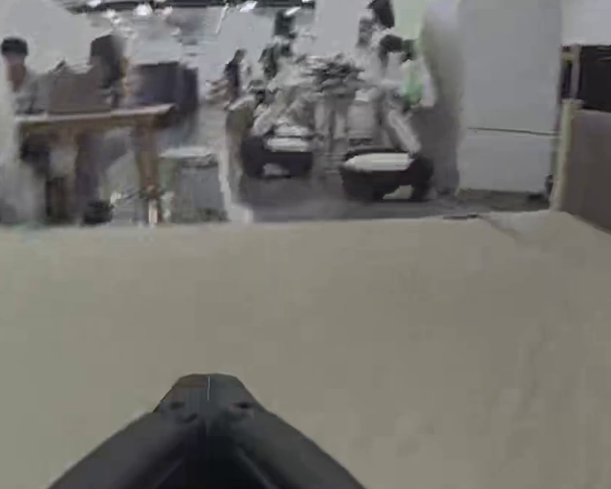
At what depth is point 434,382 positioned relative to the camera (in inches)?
21.60

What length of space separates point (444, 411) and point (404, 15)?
13.272 feet

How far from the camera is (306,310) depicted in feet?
2.365

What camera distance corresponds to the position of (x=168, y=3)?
22.216 feet

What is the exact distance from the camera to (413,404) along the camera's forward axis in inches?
19.90

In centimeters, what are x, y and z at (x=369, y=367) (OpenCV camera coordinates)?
(9.2, 17.0, 57.6)

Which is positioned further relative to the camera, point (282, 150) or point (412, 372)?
point (282, 150)

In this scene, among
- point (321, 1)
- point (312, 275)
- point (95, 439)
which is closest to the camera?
point (95, 439)

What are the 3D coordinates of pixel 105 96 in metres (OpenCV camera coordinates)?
(-1.029, -0.776, 1.944)

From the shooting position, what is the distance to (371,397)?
518 millimetres

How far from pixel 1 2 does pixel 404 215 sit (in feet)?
22.296

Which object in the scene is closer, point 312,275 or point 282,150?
point 312,275

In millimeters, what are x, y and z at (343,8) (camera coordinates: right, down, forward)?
(674, -3302, 5423)

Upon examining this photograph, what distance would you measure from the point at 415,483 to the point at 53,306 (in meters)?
0.618

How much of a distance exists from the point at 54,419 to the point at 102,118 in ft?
4.954

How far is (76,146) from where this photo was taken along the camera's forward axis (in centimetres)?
216.3

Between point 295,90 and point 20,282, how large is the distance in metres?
3.368

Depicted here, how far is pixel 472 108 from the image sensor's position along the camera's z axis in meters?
3.133

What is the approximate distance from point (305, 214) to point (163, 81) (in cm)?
582.1

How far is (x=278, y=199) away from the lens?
3281mm

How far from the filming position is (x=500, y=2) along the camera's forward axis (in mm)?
2832

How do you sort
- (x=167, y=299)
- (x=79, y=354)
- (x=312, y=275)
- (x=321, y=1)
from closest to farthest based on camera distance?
(x=79, y=354), (x=167, y=299), (x=312, y=275), (x=321, y=1)

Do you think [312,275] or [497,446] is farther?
[312,275]
